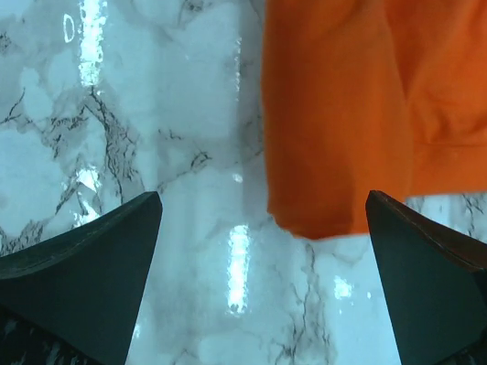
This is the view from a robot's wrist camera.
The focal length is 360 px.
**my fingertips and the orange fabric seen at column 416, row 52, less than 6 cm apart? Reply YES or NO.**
NO

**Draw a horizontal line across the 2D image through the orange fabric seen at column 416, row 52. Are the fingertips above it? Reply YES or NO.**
NO

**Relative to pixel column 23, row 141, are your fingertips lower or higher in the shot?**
lower

